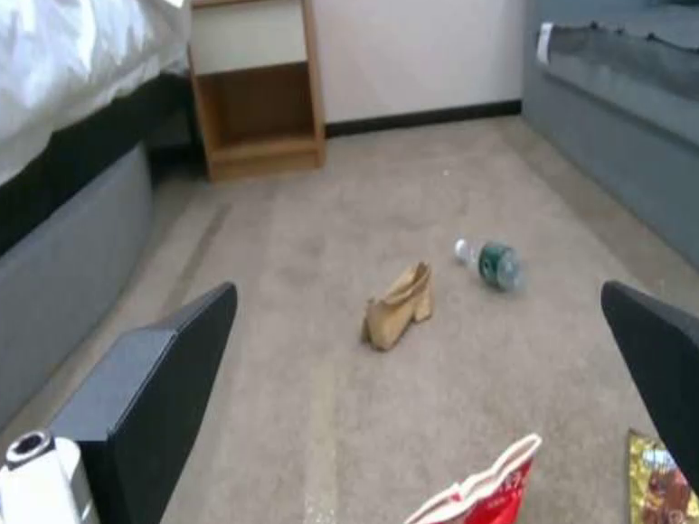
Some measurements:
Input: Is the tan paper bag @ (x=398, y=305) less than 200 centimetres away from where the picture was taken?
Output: yes
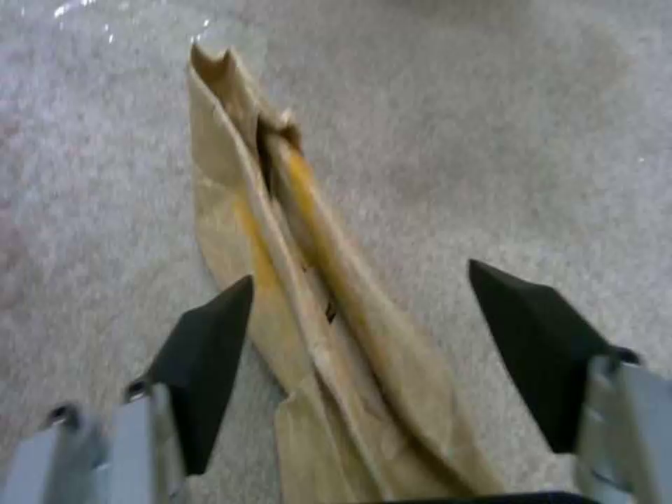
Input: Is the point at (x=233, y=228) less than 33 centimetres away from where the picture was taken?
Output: yes
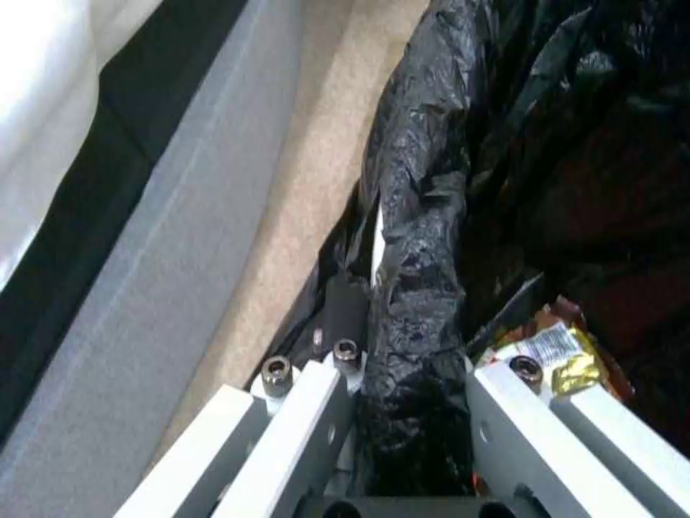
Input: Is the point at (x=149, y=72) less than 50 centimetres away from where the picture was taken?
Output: yes
